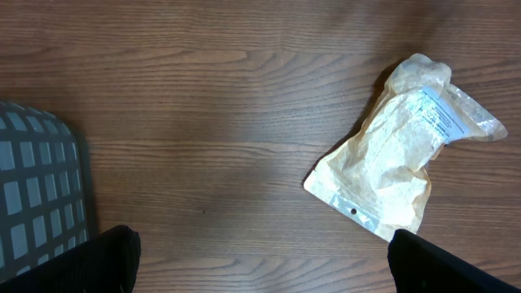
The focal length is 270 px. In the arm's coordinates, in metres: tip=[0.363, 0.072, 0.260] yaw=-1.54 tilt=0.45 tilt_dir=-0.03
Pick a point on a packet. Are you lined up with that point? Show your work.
Packet: at (368, 179)
Where the gripper would land: (254, 169)
Error right in the picture: about 0.142 m
Error up in the picture: about -0.007 m
Picture right, in the arm's axes = (cos(yaw), sin(yaw)) = (cos(-1.54), sin(-1.54)) = (0.031, -1.000)
Picture up, in the arm's axes = (-sin(yaw), cos(yaw)) = (1.000, 0.031)
Move = error right * picture right + error up * picture up = 0.142 * (0.031, -1.000) + (-0.007) * (1.000, 0.031) = (-0.003, -0.142) m
Goal = tip + move = (0.363, 0.072) + (-0.003, -0.142) = (0.360, -0.070) m
Distance to move = sqrt((-0.003)^2 + (-0.142)^2) = 0.142 m
Lined up (within 0.02 m)? 0.142 >= 0.02, so no
